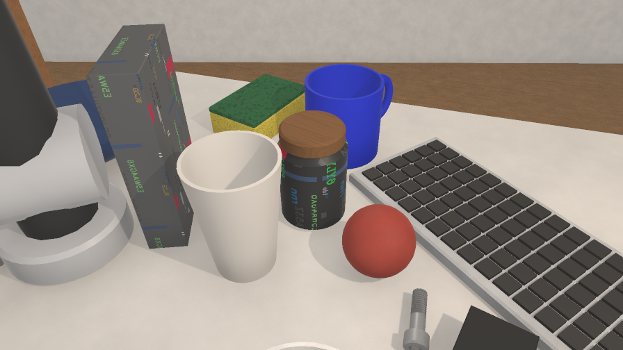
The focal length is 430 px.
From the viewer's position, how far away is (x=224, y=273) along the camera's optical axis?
36.7cm

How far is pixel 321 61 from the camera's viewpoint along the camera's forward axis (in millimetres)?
2890

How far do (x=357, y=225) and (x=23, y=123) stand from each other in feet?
0.83

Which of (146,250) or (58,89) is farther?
(58,89)

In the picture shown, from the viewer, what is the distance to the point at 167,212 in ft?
1.23

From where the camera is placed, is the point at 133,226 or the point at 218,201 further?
the point at 133,226

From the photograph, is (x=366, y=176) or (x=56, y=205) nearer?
(x=56, y=205)

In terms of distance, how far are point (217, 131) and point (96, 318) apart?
0.884 feet

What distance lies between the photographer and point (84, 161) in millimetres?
328

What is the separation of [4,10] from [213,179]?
18.0cm

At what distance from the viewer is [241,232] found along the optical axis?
322 millimetres

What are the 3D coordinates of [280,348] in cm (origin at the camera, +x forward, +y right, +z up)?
(27.8, -2.0, -11.2)

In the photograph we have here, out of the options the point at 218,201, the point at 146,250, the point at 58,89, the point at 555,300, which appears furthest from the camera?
the point at 58,89

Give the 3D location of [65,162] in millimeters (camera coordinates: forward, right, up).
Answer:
(324, -186, 9)

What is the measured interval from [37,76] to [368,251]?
0.27 m

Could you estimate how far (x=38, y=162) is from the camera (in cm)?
31.9

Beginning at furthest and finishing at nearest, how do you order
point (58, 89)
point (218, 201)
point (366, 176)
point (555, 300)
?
point (58, 89) > point (366, 176) > point (555, 300) > point (218, 201)

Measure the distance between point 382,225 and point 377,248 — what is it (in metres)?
0.02

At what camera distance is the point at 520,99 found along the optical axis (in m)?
2.46

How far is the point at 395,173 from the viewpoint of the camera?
457 mm

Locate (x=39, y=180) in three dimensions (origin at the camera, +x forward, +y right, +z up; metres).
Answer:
(0.322, -0.203, -0.004)

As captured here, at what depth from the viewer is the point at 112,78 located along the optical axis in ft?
0.97

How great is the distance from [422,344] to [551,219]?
7.49 inches
